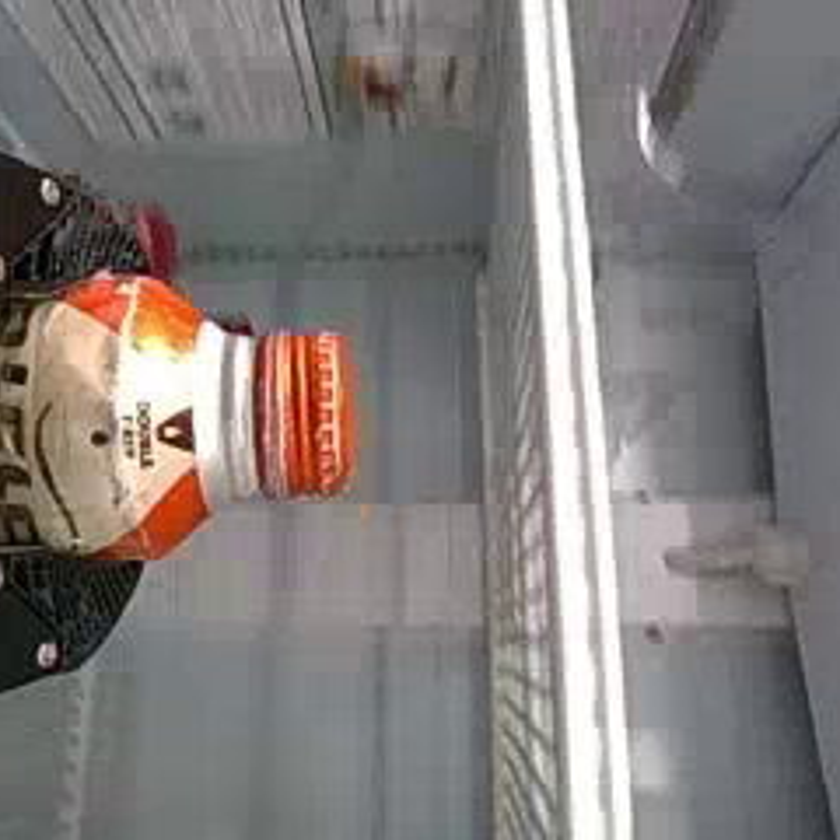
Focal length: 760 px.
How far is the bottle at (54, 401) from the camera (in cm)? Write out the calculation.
Physical span ≈ 5.0 cm
Edges: (54, 299), (54, 547)
Span in the image = 547 - 299 = 248 px
Distance from the camera = focal length * physical span / span in the image = 760 * 5.0 / 248 = 15.3 cm
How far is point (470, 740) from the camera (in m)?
0.498
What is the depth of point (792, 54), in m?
0.383
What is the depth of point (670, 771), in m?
0.481
